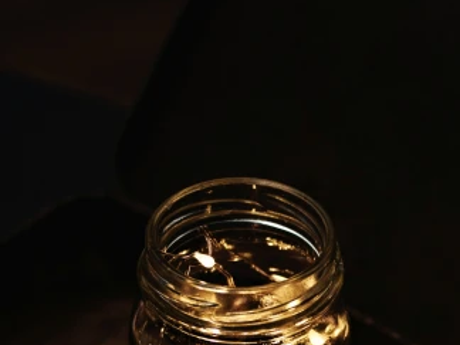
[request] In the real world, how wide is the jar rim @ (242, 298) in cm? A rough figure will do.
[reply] 7 centimeters
